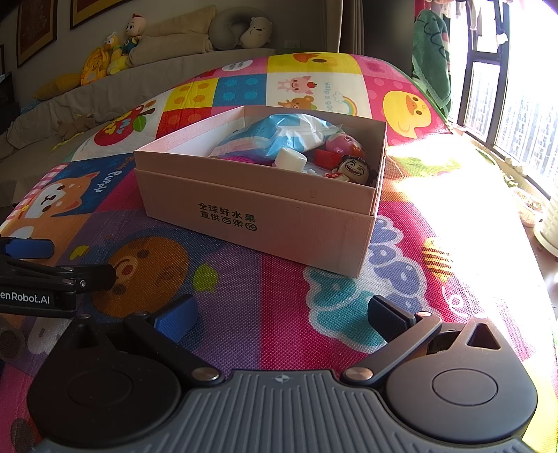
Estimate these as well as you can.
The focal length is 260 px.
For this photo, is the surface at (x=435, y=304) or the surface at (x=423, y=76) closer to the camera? Pretty sure it's the surface at (x=435, y=304).
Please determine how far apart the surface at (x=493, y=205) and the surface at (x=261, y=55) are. My estimate is 111.7 centimeters.
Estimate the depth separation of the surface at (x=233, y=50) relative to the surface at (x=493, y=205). About 70.6 centimeters.
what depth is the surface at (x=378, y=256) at Estimated at 19.2 centimeters.
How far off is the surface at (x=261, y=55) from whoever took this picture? The depth is 97.2 centimeters.
